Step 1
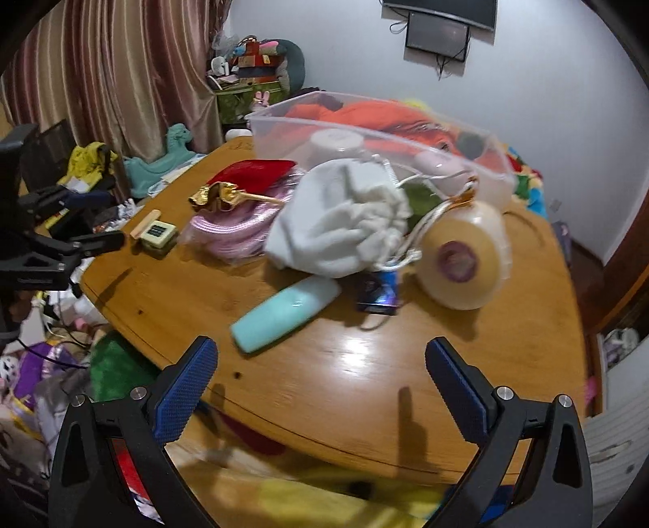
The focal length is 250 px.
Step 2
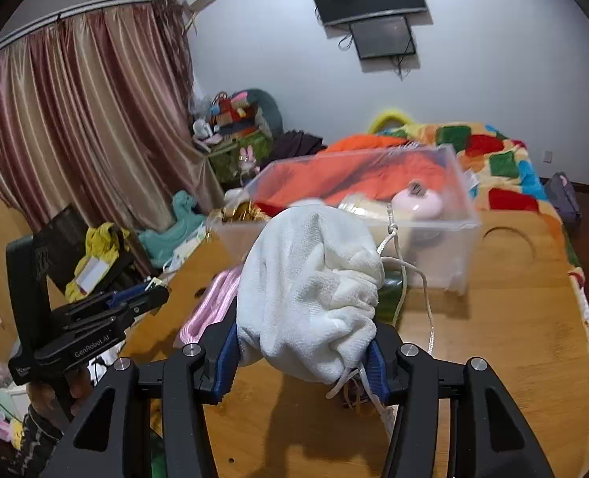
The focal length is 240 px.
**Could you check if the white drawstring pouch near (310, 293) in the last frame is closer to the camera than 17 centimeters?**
yes

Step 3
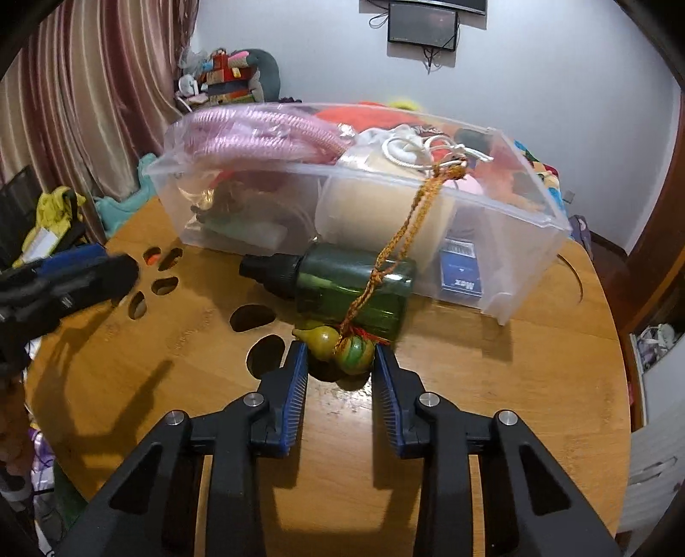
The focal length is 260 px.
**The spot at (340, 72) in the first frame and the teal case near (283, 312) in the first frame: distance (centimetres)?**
about 196.1 centimeters

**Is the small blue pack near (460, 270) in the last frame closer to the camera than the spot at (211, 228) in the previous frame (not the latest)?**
yes

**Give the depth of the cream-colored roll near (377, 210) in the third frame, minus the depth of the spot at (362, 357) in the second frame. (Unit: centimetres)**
3.4 centimeters

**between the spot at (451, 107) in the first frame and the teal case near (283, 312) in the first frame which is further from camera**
the spot at (451, 107) in the first frame

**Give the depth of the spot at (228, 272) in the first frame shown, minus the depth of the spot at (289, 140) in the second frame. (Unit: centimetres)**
-93.0 centimeters

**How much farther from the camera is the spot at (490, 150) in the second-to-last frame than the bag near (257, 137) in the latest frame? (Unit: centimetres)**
45.2 centimeters

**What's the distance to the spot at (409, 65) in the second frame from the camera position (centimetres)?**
about 120.6 centimeters

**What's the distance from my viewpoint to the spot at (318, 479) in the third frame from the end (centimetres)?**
about 14.9 centimeters

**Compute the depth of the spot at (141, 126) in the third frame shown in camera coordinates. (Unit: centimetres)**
about 115.9 centimeters

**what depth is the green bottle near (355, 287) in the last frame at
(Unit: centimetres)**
about 11.7 centimeters

